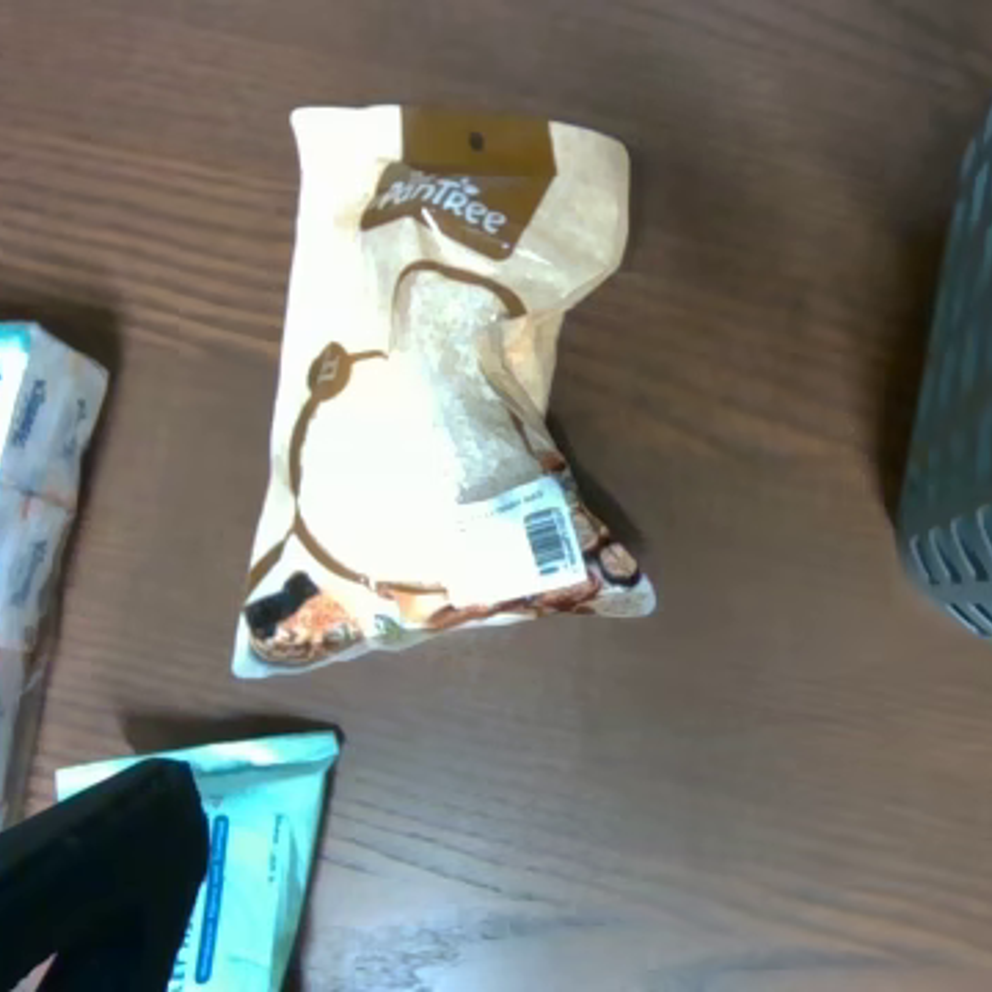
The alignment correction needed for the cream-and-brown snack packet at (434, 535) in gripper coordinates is 6.9 centimeters to the left and 8.2 centimeters down.
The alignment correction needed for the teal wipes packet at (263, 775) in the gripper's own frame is 12.6 centimeters to the left and 15.2 centimeters down.
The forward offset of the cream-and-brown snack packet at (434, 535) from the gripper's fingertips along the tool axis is 21.3 centimeters.
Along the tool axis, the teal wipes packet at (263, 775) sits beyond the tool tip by 16.5 centimeters.
